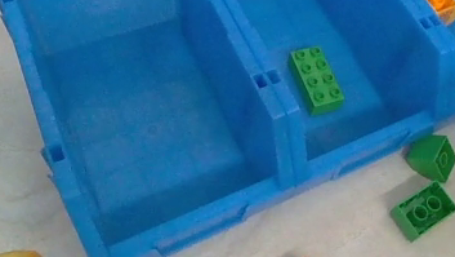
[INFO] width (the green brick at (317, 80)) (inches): 1.4
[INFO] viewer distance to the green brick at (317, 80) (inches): 18.9
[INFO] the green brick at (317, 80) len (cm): 6.8
